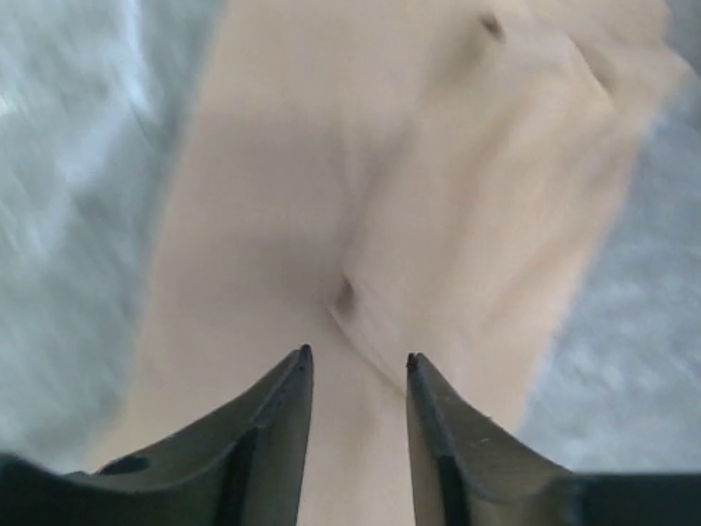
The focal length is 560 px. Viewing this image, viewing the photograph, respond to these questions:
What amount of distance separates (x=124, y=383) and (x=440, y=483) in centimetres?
17.8

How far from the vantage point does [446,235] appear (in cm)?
27.8

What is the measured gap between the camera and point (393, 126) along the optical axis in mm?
254

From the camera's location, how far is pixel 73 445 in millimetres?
216

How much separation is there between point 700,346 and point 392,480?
0.272m

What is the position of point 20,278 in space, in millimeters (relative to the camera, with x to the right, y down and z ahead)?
(-114, 6, 199)

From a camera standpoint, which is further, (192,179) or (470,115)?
(470,115)

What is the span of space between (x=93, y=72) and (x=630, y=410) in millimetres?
375

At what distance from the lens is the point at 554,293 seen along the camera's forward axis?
321 mm

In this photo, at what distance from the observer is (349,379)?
26.7 centimetres

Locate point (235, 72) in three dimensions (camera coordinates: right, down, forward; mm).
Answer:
(-43, -72, 220)

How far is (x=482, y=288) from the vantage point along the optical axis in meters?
0.295

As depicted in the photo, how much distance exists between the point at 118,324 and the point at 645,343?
0.331m

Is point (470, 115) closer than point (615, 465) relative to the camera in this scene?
Yes

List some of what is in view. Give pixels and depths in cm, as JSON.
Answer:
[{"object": "tan cloth", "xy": [412, 165], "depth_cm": 26.2}]

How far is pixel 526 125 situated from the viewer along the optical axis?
28.9cm

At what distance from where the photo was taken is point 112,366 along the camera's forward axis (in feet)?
0.714

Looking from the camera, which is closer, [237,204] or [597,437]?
[237,204]
